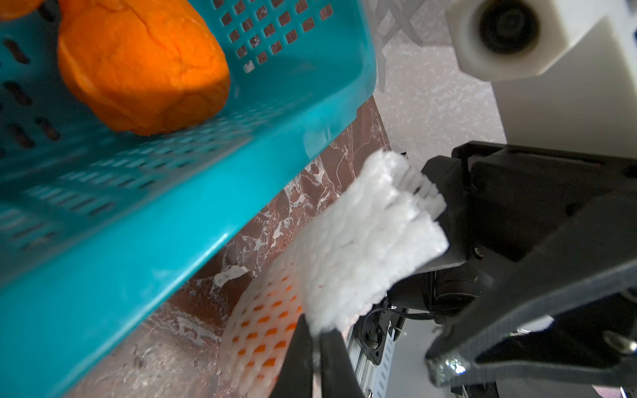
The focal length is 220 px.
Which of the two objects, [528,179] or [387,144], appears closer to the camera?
[528,179]

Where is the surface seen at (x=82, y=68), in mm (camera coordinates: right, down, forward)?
(-88, -46, 83)

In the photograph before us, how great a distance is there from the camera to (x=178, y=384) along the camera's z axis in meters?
0.129

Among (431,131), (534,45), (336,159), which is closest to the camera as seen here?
(534,45)

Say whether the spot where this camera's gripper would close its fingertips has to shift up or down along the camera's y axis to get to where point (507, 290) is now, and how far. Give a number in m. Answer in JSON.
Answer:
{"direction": "up", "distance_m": 0.023}

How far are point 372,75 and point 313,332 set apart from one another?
5.63 inches

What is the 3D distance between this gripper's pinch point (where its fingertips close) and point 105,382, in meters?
0.107

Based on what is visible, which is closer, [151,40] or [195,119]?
[151,40]

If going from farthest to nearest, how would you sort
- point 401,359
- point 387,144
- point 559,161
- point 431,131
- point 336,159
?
point 431,131, point 387,144, point 401,359, point 336,159, point 559,161

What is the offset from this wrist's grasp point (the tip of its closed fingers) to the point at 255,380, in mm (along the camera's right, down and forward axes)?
(-30, 32, 12)

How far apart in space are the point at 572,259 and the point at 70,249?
119 millimetres

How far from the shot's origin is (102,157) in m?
0.113

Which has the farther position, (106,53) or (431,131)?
(431,131)

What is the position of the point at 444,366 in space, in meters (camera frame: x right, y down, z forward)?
(0.042, 0.052, 0.074)

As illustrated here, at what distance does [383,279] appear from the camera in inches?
3.32

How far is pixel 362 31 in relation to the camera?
0.142 meters

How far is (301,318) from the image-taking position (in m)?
0.089

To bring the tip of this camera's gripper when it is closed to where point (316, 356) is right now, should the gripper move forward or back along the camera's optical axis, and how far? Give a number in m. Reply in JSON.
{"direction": "back", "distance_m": 0.021}

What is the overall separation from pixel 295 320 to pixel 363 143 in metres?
0.311

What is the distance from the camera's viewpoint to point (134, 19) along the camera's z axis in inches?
3.17

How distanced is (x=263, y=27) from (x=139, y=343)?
0.646 feet

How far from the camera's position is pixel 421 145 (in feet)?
1.719

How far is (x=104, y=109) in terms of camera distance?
0.091 meters

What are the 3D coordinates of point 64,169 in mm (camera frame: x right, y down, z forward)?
(-117, -12, 103)

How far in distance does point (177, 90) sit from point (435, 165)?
13.4 centimetres

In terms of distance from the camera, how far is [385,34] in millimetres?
436

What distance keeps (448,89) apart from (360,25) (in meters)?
0.393
